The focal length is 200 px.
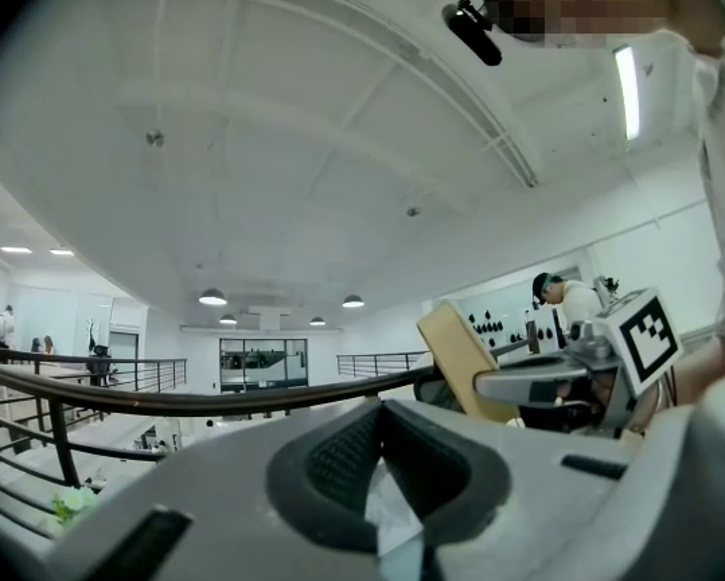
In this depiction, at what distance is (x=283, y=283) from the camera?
5.503m

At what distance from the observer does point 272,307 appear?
6151 mm

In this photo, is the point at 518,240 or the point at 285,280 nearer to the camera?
the point at 518,240

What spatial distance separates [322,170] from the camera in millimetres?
2681

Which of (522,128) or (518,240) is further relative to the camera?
(518,240)

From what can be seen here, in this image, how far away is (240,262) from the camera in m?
4.377

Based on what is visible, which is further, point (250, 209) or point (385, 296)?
point (385, 296)

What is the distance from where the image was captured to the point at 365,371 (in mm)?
5486

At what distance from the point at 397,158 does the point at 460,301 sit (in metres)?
4.225

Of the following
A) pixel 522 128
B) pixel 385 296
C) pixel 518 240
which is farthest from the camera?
pixel 385 296

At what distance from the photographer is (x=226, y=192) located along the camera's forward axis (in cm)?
269.4

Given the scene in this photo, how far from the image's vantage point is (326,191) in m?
3.081

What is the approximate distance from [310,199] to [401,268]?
2676 millimetres

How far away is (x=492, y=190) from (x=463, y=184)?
0.630m

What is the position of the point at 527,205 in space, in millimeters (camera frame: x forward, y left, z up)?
(2646, -2752, 1501)

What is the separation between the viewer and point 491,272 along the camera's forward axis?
325.7 cm

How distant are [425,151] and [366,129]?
33.78 inches

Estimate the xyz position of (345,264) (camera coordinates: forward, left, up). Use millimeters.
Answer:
(5117, 446, 663)

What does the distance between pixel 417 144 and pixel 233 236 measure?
3533 millimetres

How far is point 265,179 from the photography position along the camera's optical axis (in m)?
2.668

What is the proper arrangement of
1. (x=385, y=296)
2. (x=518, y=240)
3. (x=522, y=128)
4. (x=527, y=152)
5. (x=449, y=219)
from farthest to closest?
(x=385, y=296) > (x=449, y=219) > (x=518, y=240) > (x=527, y=152) > (x=522, y=128)

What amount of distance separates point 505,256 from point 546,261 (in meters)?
0.735

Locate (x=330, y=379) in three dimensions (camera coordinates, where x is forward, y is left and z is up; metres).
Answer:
(5.666, 0.987, -2.619)
